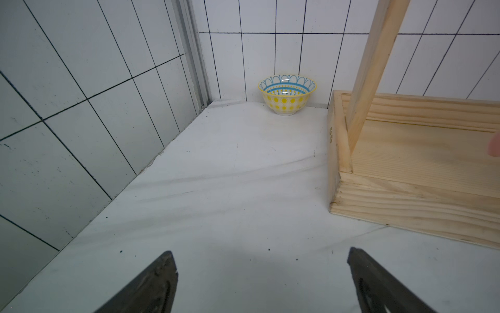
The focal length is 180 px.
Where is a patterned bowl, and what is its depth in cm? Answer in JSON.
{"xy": [287, 90], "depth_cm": 39.2}
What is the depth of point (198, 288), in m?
0.155
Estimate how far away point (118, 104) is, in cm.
29.0
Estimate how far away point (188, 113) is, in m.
0.447
